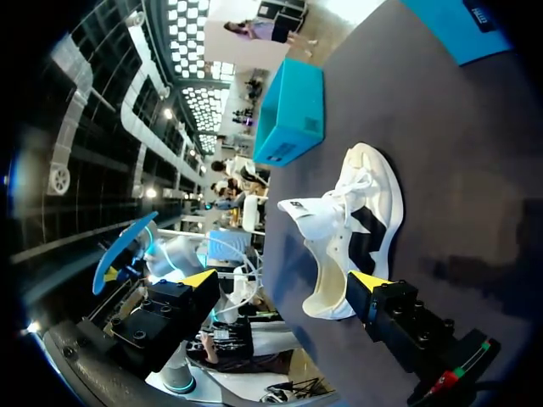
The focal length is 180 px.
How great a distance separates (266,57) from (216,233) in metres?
5.546

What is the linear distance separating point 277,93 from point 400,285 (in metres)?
0.782

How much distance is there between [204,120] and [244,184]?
6166 millimetres

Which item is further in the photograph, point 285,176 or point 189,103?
point 189,103

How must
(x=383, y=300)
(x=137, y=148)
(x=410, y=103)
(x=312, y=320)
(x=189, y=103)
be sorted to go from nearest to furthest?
(x=383, y=300)
(x=410, y=103)
(x=312, y=320)
(x=137, y=148)
(x=189, y=103)

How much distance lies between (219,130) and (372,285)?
796.7 cm

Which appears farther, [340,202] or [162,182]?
[162,182]

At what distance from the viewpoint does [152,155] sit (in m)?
5.253

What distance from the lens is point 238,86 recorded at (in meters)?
5.804

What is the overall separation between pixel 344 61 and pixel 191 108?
8.368 meters

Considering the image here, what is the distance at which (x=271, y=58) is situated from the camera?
432.3 centimetres

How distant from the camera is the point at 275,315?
261.8cm

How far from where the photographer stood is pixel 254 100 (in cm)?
621.7

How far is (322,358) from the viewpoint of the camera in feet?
1.110

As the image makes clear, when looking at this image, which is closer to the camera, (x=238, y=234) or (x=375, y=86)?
(x=375, y=86)

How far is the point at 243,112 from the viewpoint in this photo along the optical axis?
638.2cm

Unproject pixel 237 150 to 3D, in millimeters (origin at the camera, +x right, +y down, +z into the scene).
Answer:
(-1845, -2347, 6791)

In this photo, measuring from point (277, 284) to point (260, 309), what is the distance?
3.214 m

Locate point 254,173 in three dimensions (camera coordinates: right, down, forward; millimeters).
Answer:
(-428, -510, 2531)

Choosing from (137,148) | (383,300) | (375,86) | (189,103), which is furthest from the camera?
(189,103)

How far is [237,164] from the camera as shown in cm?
275.0

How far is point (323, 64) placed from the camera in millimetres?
467

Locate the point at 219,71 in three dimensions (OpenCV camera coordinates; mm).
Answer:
(-2489, -5301, 5073)
